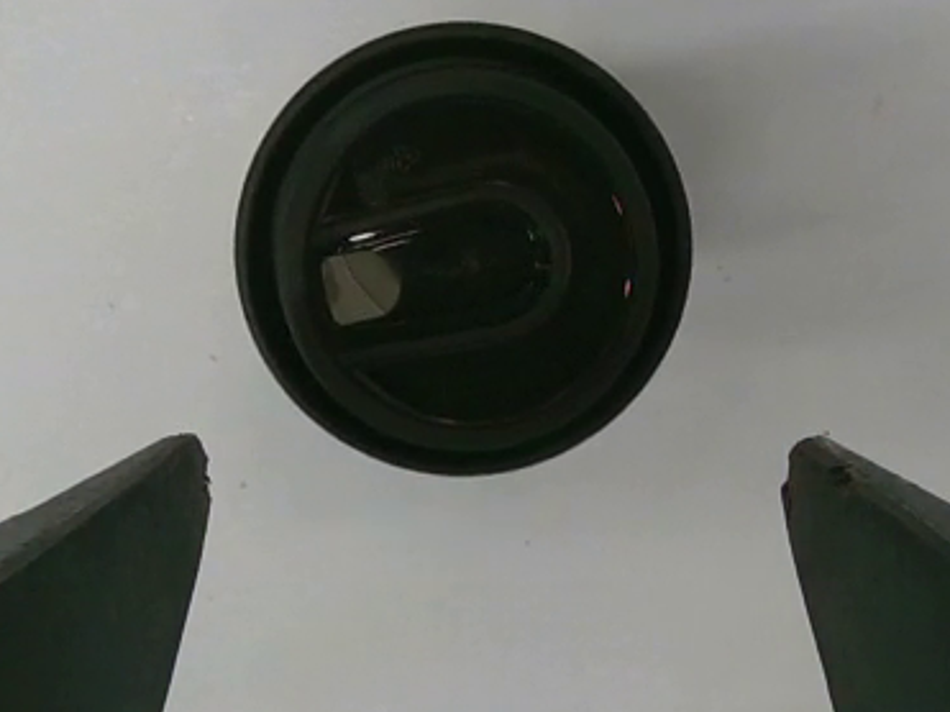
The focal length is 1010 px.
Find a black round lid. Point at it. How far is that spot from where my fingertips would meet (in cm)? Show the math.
Where the fingertips would meet: pixel (492, 455), depth ≈ 14.9 cm
Black round lid: pixel (464, 208), depth ≈ 18.5 cm
Forward = object depth − fingertip depth = 18.5 − 14.9 = 3.6 cm
Right of the fingertips ≈ -0.5 cm
Down from the fingertips ≈ -4.1 cm
Total distance = √(forward² + right² + down²) = √(3.6² + (-0.5)² + (-4.1)²) = 5.5 cm
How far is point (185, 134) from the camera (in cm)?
27.8
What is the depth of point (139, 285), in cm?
28.6
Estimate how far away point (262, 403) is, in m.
0.296
